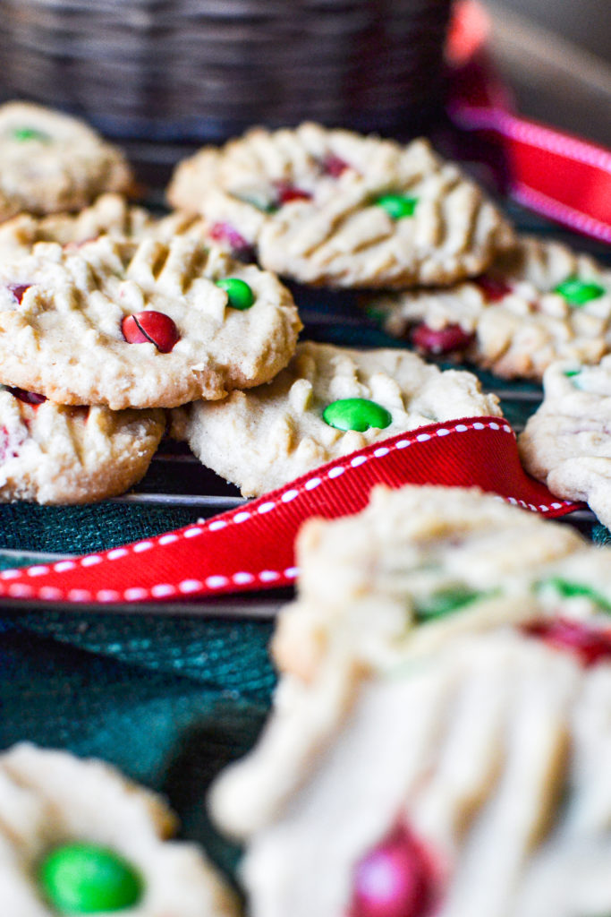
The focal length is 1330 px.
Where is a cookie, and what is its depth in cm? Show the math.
Position in the image: (343, 208)
Edge pixels: (173, 178), (511, 238)
Size in pixels = √((511 − 173)² + (238 − 178)²) = 343 px
True size ≈ 7.9 cm
Depth = focal length × true size ÷ size in pixels = 1330 × 7.9 ÷ 343 = 30.6 cm
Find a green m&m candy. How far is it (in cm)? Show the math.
Position in the image: (356, 415)
Edge pixels: (322, 413), (391, 417)
Size in pixels = √((391 − 322)² + (417 − 413)²) = 69 px
True size ≈ 1.3 cm
Depth = focal length × true size ÷ size in pixels = 1330 × 1.3 ÷ 69 = 25.1 cm
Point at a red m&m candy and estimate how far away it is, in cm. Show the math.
Position in the image: (150, 330)
Edge pixels: (122, 322), (180, 337)
Size in pixels = √((180 − 122)² + (337 − 322)²) = 60 px
True size ≈ 1.1 cm
Depth = focal length × true size ÷ size in pixels = 1330 × 1.1 ÷ 60 = 24.4 cm
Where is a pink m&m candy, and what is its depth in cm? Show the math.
Position in the image: (441, 338)
Edge pixels: (411, 338), (472, 339)
Size in pixels = √((472 − 411)² + (339 − 338)²) = 61 px
True size ≈ 1.4 cm
Depth = focal length × true size ÷ size in pixels = 1330 × 1.4 ÷ 61 = 30.5 cm
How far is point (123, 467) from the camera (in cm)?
23.9
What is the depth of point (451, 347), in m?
0.297
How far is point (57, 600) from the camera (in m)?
0.214
